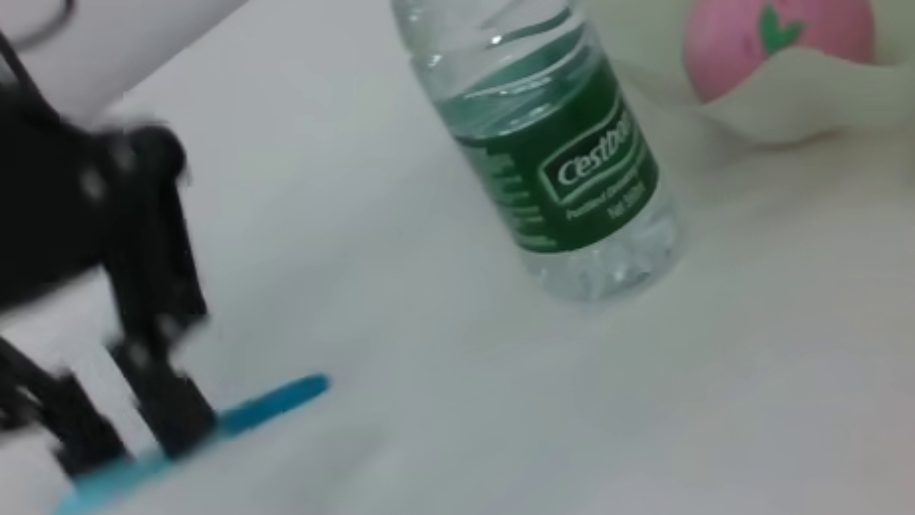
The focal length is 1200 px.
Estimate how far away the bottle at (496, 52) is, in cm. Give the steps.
Physical span ≈ 5.3 cm
Edges: (422, 87), (581, 13)
Span in the image = √((581 - 422)² + (87 - 13)²) = 175 px
Depth = focal length × physical span / span in the image = 1200 × 5.3 / 175 = 36.3 cm
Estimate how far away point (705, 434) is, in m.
0.37
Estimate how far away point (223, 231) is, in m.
0.61
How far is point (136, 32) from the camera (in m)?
0.85
